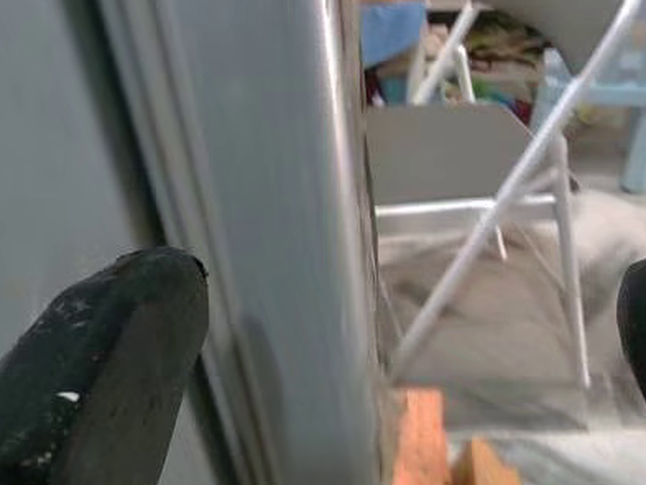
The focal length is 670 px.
depth at the spot at pixel (122, 457): 7.5 cm
how much farther the spot at pixel (548, 12) is than the spot at pixel (94, 397): 81.7 cm
more distant of the spot at pixel (74, 329) / the spot at pixel (401, 449): The spot at pixel (401, 449)
the spot at pixel (543, 171) distance to camera: 86.0 cm
the spot at pixel (641, 327) depth from viewpoint: 9.4 cm
